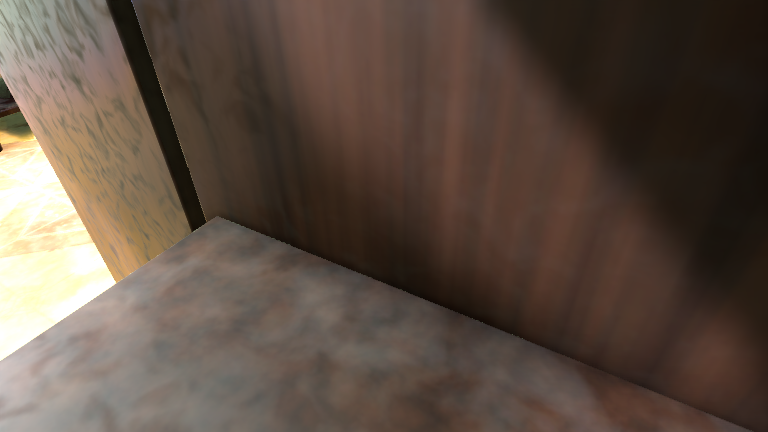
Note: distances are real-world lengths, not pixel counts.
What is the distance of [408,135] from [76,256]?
1293mm

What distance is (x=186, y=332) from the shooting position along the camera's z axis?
0.261 meters

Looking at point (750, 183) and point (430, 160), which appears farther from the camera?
point (430, 160)

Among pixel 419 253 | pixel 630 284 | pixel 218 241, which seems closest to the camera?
pixel 630 284

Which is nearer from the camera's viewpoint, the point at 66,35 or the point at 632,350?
the point at 632,350

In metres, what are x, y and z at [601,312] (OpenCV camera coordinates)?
(0.109, 0.048, 0.214)

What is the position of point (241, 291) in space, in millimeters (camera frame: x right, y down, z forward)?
(-96, 51, 288)

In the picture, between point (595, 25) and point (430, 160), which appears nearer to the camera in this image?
point (595, 25)

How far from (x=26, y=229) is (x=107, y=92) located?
124.5 centimetres

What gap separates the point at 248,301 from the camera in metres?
0.280

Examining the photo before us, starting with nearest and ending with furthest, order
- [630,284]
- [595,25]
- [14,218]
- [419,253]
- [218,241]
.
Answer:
[595,25], [630,284], [419,253], [218,241], [14,218]

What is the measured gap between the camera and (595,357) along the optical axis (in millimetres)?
231

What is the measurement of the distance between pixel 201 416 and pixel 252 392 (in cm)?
2.6

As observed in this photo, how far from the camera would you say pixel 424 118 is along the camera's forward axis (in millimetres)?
208

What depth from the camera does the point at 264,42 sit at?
235mm

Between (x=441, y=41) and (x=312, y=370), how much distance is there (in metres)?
0.181

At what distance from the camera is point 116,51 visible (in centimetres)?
31.5

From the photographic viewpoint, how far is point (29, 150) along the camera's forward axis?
5.628 feet

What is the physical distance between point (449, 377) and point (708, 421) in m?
0.125

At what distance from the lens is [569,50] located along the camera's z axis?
0.525 ft

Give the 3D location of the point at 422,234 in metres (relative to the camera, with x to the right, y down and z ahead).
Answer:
(0.022, 0.011, 0.250)

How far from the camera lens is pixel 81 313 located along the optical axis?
276 millimetres

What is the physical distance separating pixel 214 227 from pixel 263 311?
0.356 feet
